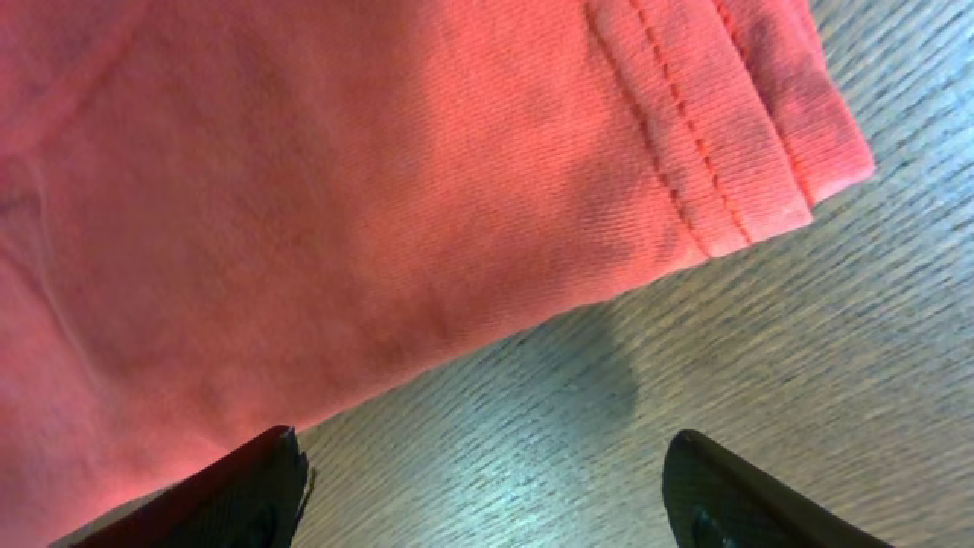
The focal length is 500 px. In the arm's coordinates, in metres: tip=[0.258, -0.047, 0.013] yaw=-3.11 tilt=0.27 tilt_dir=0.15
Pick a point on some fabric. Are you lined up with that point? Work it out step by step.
Fabric: at (329, 184)
Going straight down, the gripper lands at: (509, 378)
Error right in the picture ≈ -0.040 m
Error up in the picture ≈ 0.044 m
Picture right, in the arm's axes = (cos(yaw), sin(yaw)) = (cos(-3.11), sin(-3.11)) = (-1.000, -0.032)
Picture up, in the arm's axes = (-sin(yaw), cos(yaw)) = (0.032, -1.000)
Move = error right × picture right + error up × picture up = -0.040 × (-1.000, -0.032) + 0.044 × (0.032, -1.000) = (0.041, -0.043) m
Target = tip + move = (0.258, -0.047) + (0.041, -0.043) = (0.299, -0.090) m
Distance to move = √(0.041² + (-0.043)²) = 0.059 m
Lined up (within 0.02 m)? 0.059 ≥ 0.02, so no
